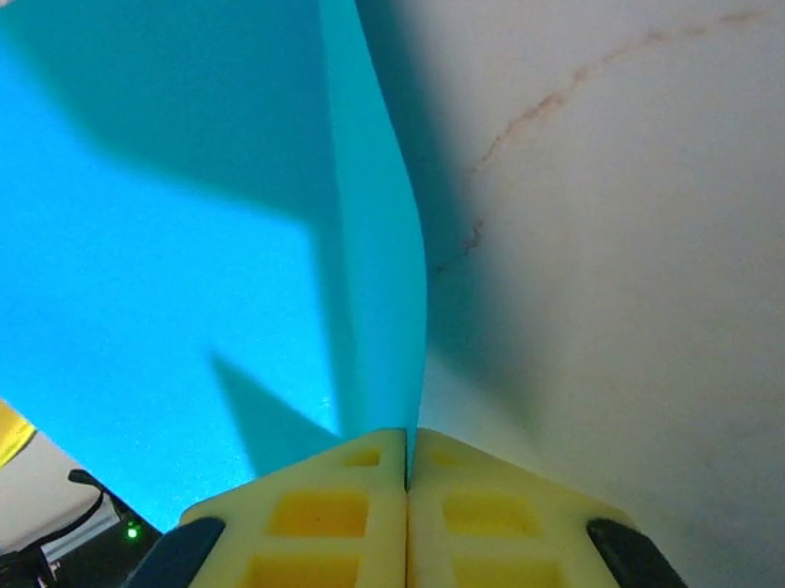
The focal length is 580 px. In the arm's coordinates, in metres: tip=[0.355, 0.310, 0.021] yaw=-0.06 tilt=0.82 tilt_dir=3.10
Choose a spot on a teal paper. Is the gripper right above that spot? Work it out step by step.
Teal paper: at (178, 257)
Spot straight below the gripper: (438, 433)
Gap right in the image ≈ -0.053 m
Gap up in the image ≈ 0.021 m
Image right, in the arm's axes = (cos(yaw), sin(yaw)) = (cos(-0.06), sin(-0.06)) = (0.998, -0.060)
Image up, in the arm's axes = (-sin(yaw), cos(yaw)) = (0.060, 0.998)
Move = gap right × image right + gap up × image up = -0.053 × (0.998, -0.060) + 0.021 × (0.060, 0.998) = (-0.052, 0.024) m
New position = tip + move = (0.355, 0.310) + (-0.052, 0.024) = (0.303, 0.334) m
Distance to move = √((-0.052)² + 0.024²) = 0.057 m
Lined up (within 0.02 m)? 0.057 ≥ 0.02, so no
